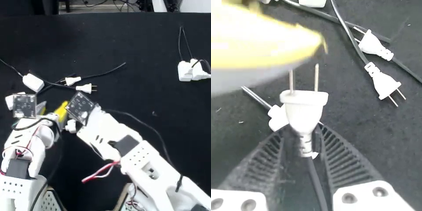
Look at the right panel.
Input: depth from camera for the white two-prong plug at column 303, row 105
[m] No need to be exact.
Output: 0.10 metres or so.
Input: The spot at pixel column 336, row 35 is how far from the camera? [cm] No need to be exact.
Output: 22 centimetres, roughly.
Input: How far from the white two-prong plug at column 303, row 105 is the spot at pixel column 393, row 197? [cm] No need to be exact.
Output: It comes to 6 centimetres.
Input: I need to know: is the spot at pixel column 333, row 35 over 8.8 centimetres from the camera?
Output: Yes.
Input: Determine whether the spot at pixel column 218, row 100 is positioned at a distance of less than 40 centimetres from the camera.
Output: Yes.
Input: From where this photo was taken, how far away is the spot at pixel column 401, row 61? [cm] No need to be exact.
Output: Depth: 22 centimetres.
